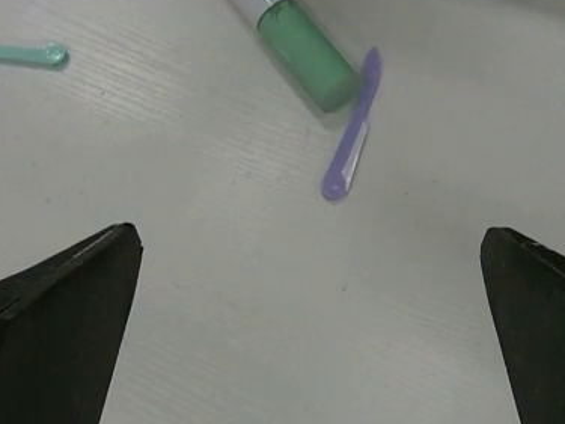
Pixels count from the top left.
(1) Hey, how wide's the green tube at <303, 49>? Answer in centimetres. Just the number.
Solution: 3.0
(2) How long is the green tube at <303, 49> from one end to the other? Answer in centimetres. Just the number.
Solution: 7.5
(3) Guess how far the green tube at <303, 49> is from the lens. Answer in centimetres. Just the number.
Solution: 35.7
